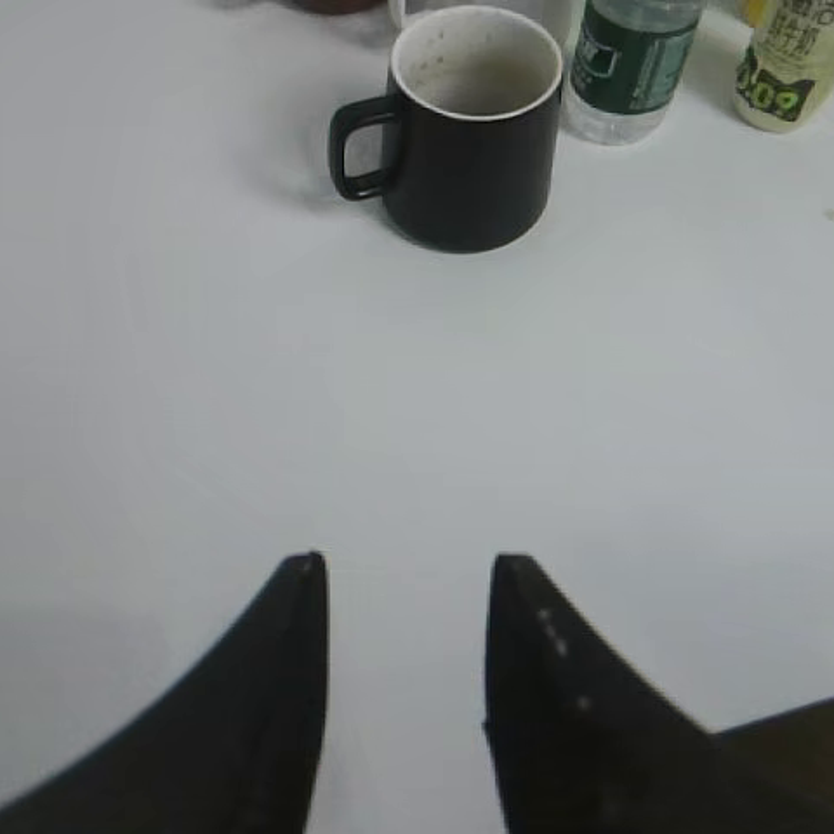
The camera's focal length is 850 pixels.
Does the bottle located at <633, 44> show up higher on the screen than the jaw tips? Yes.
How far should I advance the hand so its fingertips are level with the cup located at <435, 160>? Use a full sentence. Moving straight along its axis, the tool tip reaches the level of the cup located at <435, 160> after 31.6 cm.
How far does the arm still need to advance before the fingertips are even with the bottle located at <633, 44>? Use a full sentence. Counting only the direction the gripper points, the bottle located at <633, 44> is ahead of the jaw tips by 36.6 cm.
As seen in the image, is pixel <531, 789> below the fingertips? Yes.
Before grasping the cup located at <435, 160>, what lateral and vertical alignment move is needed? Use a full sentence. Centering the claw on the cup located at <435, 160> means moving it 1.7 cm to the right and 3.1 cm up.
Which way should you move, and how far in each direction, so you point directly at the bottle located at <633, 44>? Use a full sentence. Lining up the fingers on the bottle located at <633, 44> means moving them 11.8 cm to the right and 8.2 cm up.
